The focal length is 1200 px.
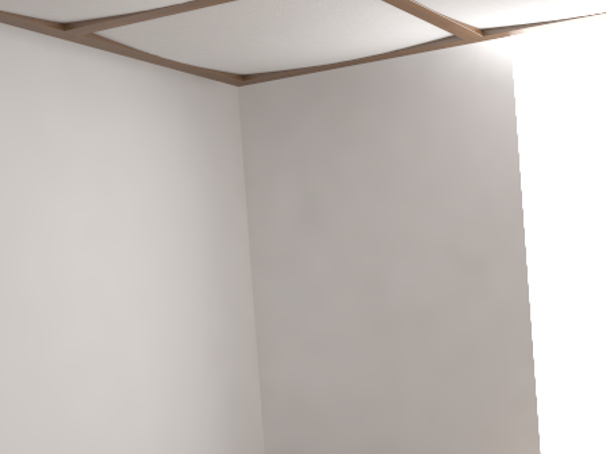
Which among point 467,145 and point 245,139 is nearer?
point 467,145

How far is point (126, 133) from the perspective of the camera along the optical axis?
6209 millimetres

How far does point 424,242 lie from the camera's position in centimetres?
649

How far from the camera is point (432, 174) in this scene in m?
6.48

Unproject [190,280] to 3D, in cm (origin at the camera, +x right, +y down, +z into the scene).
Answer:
(-60, 29, 652)

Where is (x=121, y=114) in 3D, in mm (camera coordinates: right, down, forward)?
(-905, -559, 6190)

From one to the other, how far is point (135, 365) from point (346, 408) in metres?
1.29

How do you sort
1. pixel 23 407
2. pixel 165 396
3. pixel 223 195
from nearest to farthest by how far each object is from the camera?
pixel 23 407 < pixel 165 396 < pixel 223 195

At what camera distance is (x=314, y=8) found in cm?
525

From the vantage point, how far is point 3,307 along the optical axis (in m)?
5.33

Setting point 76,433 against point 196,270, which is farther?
point 196,270

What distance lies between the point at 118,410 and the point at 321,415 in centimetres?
134

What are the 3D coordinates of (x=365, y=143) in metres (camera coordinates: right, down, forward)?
(0.35, -0.46, 6.69)

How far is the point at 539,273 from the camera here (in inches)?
249

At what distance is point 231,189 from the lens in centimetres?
697

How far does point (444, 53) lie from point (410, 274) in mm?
1198

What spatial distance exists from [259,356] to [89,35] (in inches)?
88.3

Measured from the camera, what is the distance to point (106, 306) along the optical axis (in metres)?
5.91

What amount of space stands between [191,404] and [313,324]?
34.1 inches

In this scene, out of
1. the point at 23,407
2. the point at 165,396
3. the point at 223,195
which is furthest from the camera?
the point at 223,195

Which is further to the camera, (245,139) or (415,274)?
(245,139)

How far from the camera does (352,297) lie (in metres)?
6.69

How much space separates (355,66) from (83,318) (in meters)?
2.12
